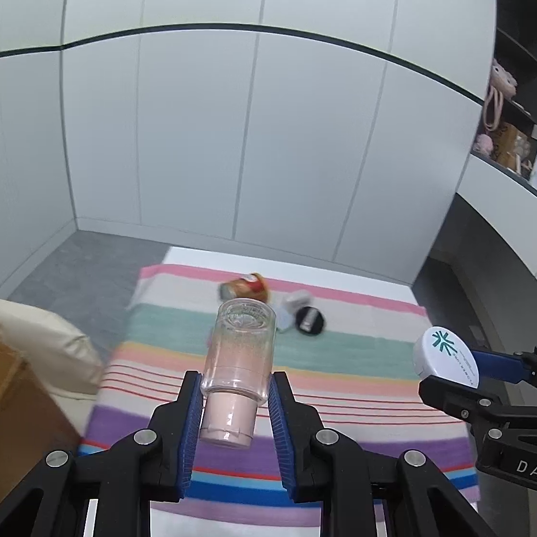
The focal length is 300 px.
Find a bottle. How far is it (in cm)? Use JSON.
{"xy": [238, 362], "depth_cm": 11.5}
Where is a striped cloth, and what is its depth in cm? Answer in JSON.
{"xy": [353, 373], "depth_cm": 40.9}
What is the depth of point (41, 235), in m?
1.185
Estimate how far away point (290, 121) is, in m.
0.923
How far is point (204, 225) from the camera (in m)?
1.309
